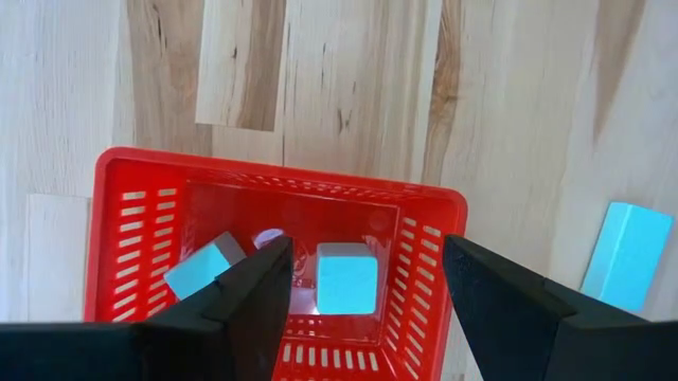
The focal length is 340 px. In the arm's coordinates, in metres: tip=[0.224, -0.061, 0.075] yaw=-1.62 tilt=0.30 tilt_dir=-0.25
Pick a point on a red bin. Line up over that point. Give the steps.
Red bin: at (120, 201)
Spot straight below the gripper: (350, 218)
Offset right in the picture ≈ -0.101 m
Offset up in the picture ≈ 0.014 m
Picture right, in the arm's axes = (cos(yaw), sin(yaw)) = (cos(-1.62), sin(-1.62)) = (-0.049, -0.999)
Picture up, in the arm's axes = (-sin(yaw), cos(yaw)) = (0.999, -0.049)
Move = offset right · picture right + offset up · picture up = -0.101 · (-0.049, -0.999) + 0.014 · (0.999, -0.049) = (0.019, 0.100) m
Goal = tip + move = (0.224, -0.061) + (0.019, 0.100) = (0.243, 0.039) m
Distance to move = √(0.019² + 0.100²) = 0.102 m
Lined up already (within 0.02 m)? 0.102 ≥ 0.02, so no
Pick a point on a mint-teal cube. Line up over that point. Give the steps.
Mint-teal cube: at (346, 285)
Spot straight below the gripper: (350, 218)
Offset right in the picture ≈ -0.004 m
Offset up in the picture ≈ -0.029 m
Picture right, in the arm's axes = (cos(yaw), sin(yaw)) = (cos(-1.62), sin(-1.62)) = (-0.049, -0.999)
Picture up, in the arm's axes = (-sin(yaw), cos(yaw)) = (0.999, -0.049)
Move = offset right · picture right + offset up · picture up = -0.004 · (-0.049, -0.999) + (-0.029) · (0.999, -0.049) = (-0.029, 0.005) m
Goal = tip + move = (0.224, -0.061) + (-0.029, 0.005) = (0.195, -0.056) m
Distance to move = √((-0.029)² + 0.005²) = 0.029 m
Lined up already (within 0.02 m)? 0.029 ≥ 0.02, so no
